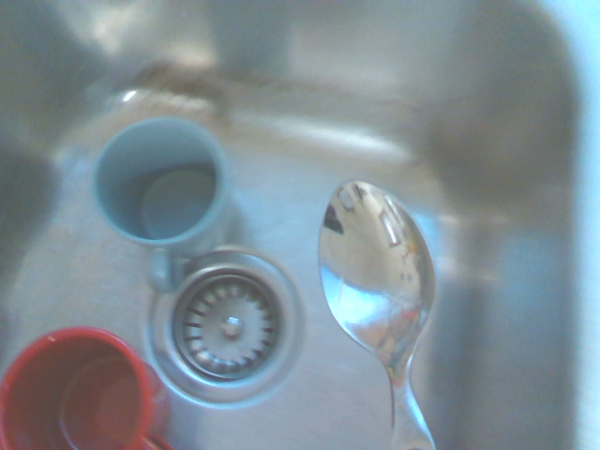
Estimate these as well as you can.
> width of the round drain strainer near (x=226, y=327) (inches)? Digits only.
3.1
